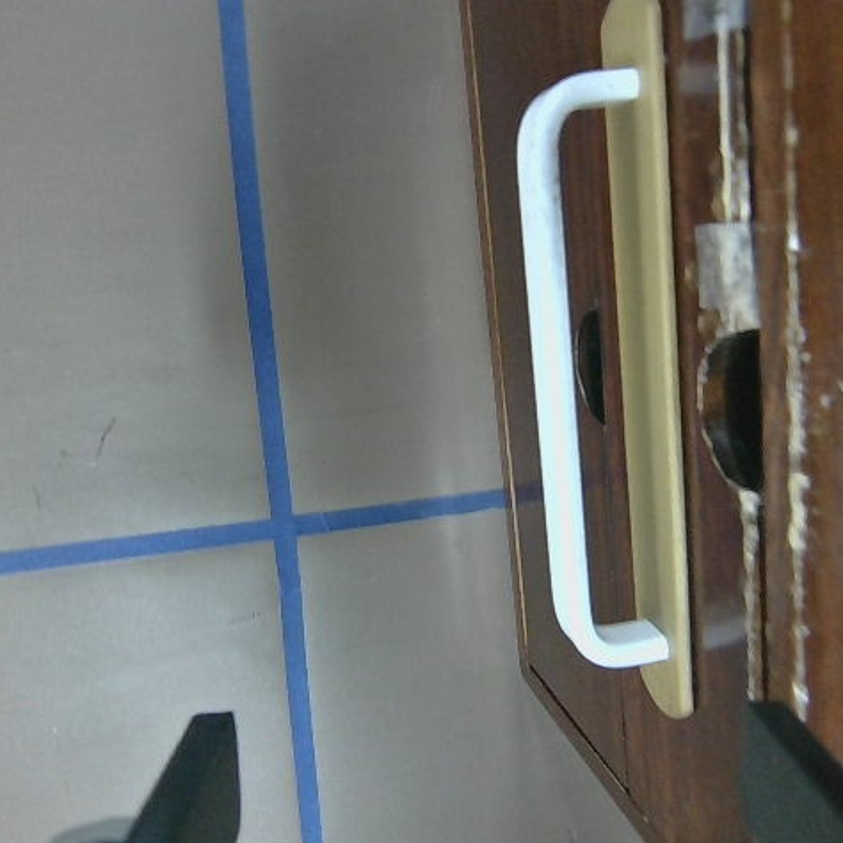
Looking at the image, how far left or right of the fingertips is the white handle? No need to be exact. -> 2 in right
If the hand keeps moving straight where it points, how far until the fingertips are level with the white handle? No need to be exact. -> About 3 in
